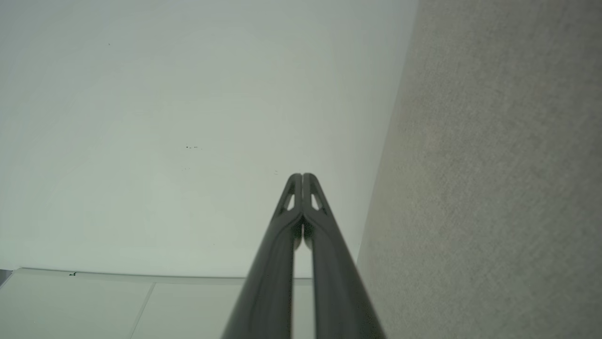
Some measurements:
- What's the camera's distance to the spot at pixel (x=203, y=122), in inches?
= 22.7
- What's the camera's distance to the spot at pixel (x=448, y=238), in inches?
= 8.1
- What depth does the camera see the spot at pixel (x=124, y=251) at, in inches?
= 31.5
